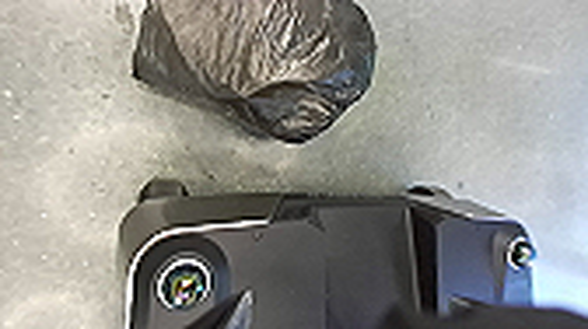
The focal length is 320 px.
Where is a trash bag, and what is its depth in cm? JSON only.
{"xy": [274, 54], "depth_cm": 42.6}
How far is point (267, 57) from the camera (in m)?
0.42
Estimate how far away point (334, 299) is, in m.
0.46
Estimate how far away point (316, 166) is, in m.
0.71
